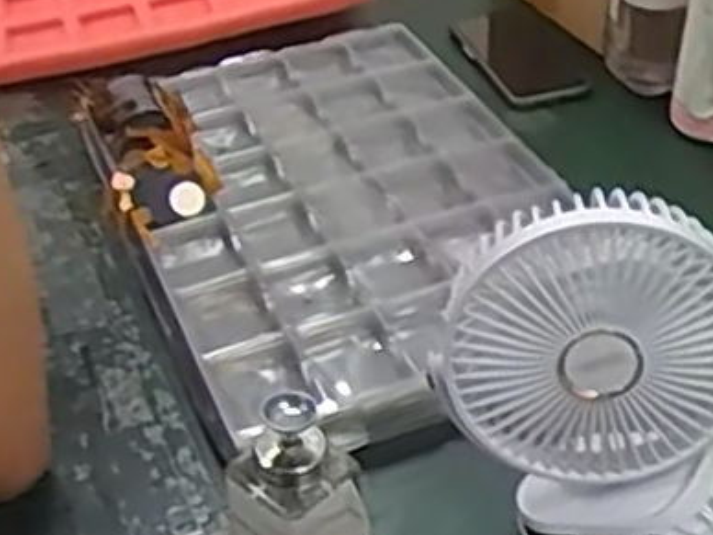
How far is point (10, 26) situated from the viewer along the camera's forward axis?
110.2 cm

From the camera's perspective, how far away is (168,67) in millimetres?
1022

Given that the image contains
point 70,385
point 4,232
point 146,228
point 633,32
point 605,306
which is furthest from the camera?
point 633,32

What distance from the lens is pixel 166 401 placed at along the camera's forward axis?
2.405 ft

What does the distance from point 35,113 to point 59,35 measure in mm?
101

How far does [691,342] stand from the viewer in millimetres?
569

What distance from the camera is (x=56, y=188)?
92.4 cm

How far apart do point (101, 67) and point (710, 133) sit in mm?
531

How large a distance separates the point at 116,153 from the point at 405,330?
28.7cm

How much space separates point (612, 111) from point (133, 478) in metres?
0.55

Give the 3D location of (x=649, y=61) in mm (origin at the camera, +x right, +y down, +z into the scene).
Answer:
(258, -181, 1039)

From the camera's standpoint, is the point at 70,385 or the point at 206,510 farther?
the point at 70,385

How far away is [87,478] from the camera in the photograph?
685mm

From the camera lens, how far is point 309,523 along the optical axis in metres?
0.57

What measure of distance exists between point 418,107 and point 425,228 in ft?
0.51

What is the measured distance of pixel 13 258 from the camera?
26.03 inches

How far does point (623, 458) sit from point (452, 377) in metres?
0.11

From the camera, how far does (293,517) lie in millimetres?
570

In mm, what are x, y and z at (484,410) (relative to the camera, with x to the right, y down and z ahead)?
(64, 72, 591)

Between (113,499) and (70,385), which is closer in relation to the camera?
(113,499)

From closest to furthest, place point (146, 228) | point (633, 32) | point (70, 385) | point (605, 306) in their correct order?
point (605, 306) → point (70, 385) → point (146, 228) → point (633, 32)

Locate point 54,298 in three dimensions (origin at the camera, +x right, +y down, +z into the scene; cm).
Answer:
(-21.0, 2.2, 81.4)

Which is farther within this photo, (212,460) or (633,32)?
(633,32)
